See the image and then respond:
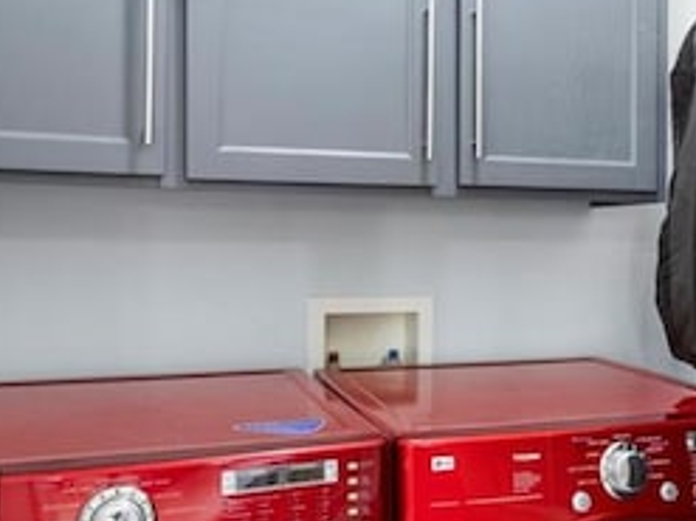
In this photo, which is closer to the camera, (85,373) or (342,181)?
(342,181)

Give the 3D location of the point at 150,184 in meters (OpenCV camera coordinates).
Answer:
(-0.31, -0.13, 1.35)

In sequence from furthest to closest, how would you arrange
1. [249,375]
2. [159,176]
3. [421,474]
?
1. [249,375]
2. [159,176]
3. [421,474]

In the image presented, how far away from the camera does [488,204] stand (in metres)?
1.80

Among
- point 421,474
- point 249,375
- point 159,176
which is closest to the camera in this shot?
point 421,474

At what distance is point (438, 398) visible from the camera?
1.33 meters

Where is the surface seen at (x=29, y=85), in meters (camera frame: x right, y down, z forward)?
(-0.48, -0.27, 1.29)

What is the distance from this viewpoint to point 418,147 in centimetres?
141

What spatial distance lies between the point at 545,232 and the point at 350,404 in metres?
0.76

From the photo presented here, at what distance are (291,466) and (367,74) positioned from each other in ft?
2.35

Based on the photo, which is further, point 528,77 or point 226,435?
point 528,77

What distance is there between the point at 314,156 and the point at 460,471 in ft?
2.03

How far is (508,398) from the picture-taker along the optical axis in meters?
1.31

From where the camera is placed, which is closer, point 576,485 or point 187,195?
point 576,485

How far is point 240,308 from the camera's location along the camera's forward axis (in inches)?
66.8

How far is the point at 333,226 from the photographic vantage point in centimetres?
172

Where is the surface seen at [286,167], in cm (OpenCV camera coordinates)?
(-9, -16, 136)

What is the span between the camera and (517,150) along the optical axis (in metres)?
1.45

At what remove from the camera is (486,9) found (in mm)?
1414

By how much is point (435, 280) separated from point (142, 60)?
79 cm

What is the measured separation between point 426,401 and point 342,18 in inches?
26.9

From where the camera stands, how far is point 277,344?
1712 millimetres

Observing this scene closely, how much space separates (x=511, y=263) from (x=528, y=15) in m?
0.61
